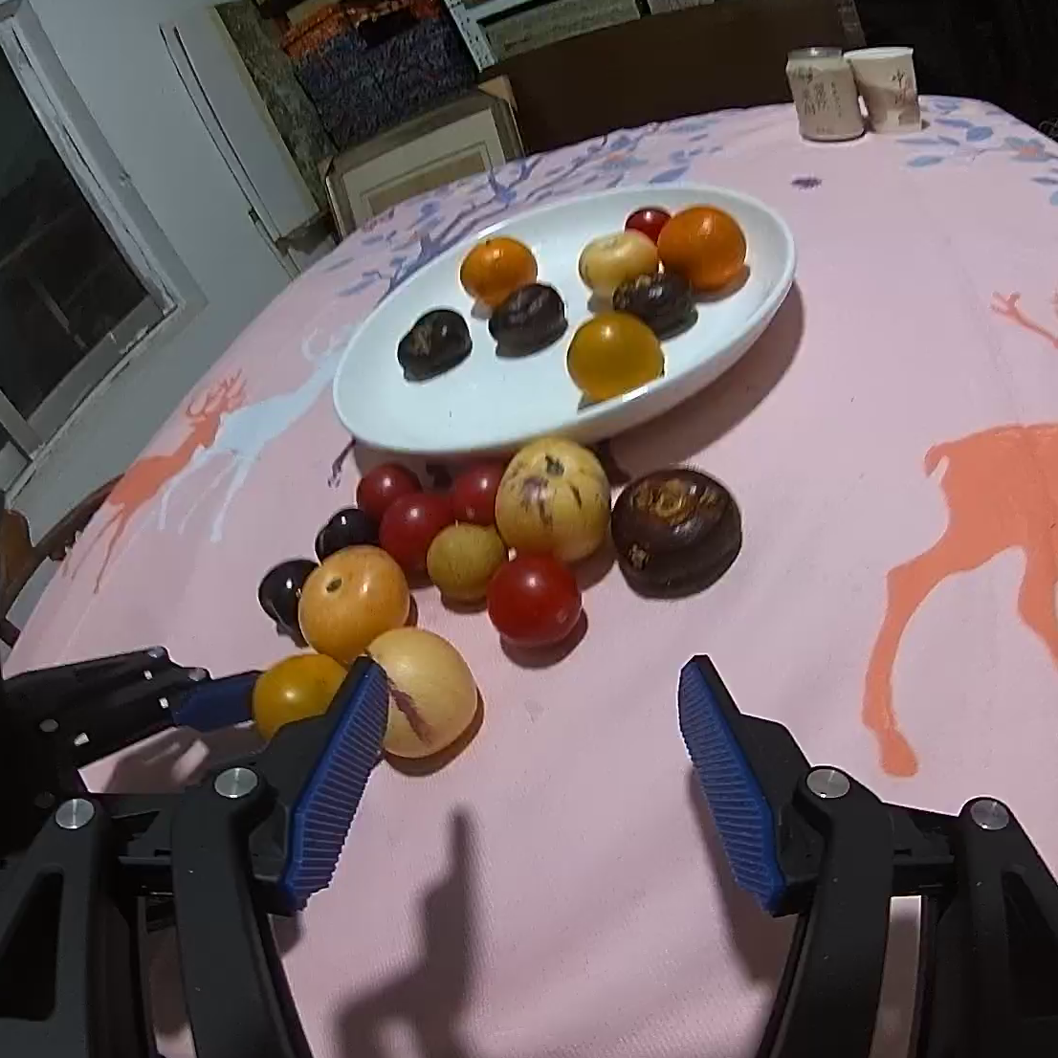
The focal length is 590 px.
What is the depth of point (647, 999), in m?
0.101
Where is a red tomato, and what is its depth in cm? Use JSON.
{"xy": [534, 593], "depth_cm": 17.4}
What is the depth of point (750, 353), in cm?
24.7
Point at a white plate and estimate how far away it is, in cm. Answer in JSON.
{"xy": [492, 403], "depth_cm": 28.3}
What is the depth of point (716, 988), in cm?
9.8
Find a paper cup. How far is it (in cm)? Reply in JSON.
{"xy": [885, 71], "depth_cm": 34.3}
